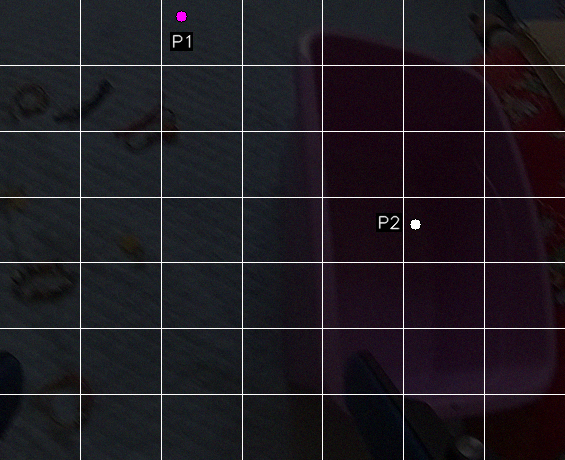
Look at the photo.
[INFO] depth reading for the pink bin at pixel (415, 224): 55.0 centimetres
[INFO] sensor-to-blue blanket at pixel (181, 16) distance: 59.1 centimetres
